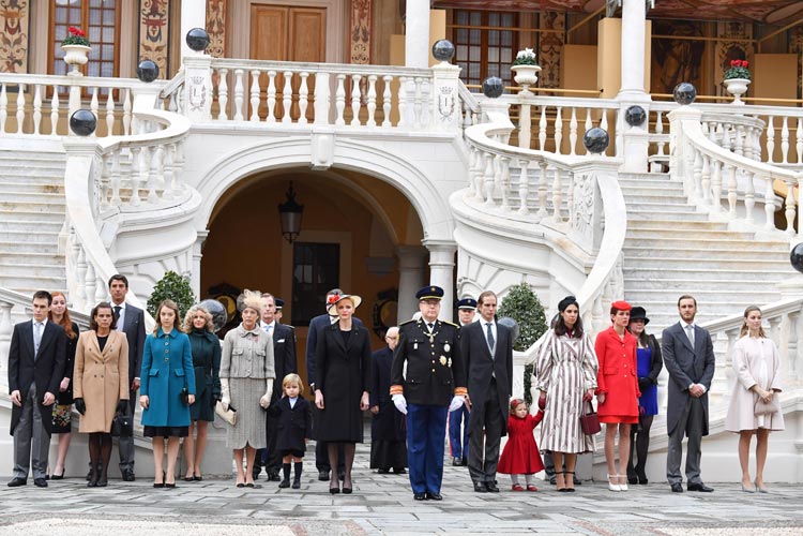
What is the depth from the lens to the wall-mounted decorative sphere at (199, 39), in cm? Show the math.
Edges: (185, 39), (210, 39)
True span across the line of sight: about 31.0 cm
Span in pixels = 210 - 185 = 25 px
Focal length: about 1610 px
Depth = focal length * true span / span in pixels = 1610 * 31.0 / 25 = 1996.4 cm
